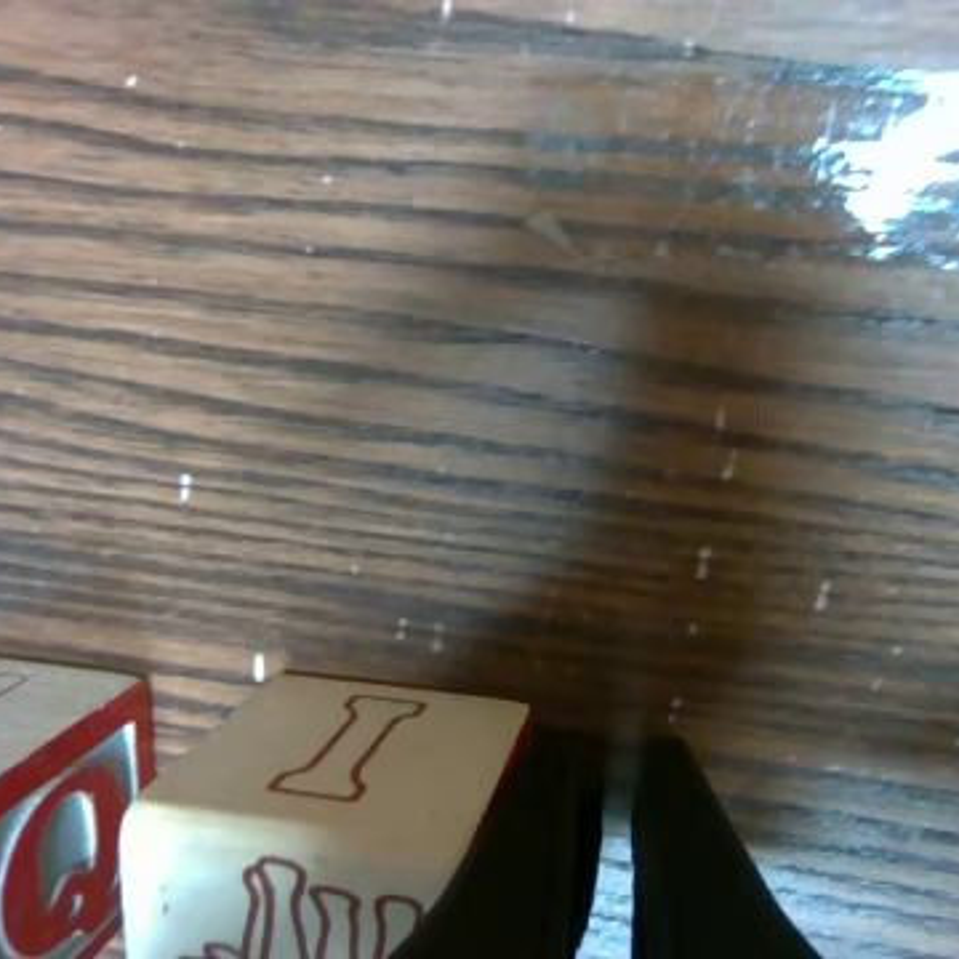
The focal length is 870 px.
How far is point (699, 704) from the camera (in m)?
0.10
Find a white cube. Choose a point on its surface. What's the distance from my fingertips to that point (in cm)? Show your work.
Where the fingertips would meet: at (577, 788), depth: about 9.5 cm
White cube: at (297, 837), depth: about 7.3 cm
Ahead = object depth - fingertip depth = 7.3 - 9.5 = -2.2 cm
Right of the fingertips: about -2.3 cm
Down from the fingertips: about -0.4 cm
Total distance = sqrt(ahead^2 + right^2 + down^2) = sqrt((-2.2)^2 + (-2.3)^2 + (-0.4)^2) = 3.2 cm
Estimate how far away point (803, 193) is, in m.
0.08
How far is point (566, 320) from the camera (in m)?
0.09
